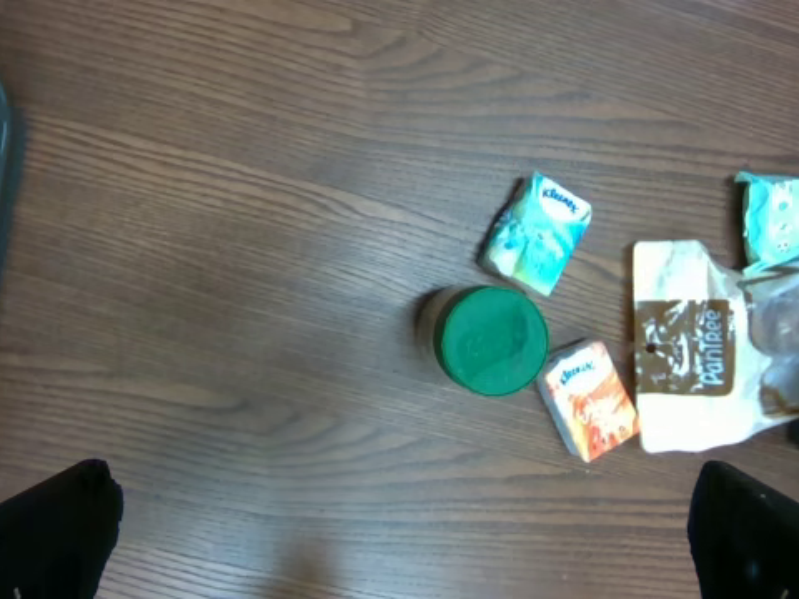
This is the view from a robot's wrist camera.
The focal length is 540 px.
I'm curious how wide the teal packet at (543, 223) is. about 0.056 meters
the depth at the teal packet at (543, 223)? about 0.374 meters
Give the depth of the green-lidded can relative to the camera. about 0.315 meters
